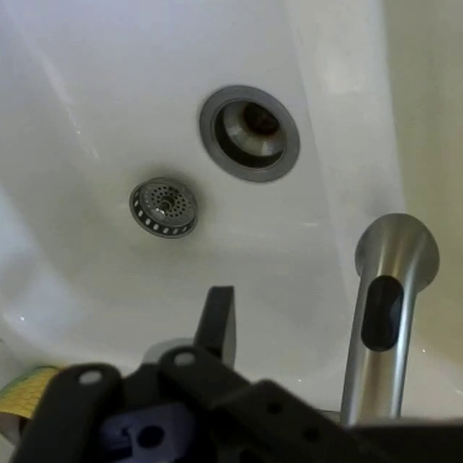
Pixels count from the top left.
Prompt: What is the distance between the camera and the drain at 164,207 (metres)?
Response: 0.639

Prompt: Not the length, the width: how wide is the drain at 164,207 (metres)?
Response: 0.084

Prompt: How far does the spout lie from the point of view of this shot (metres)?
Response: 0.307

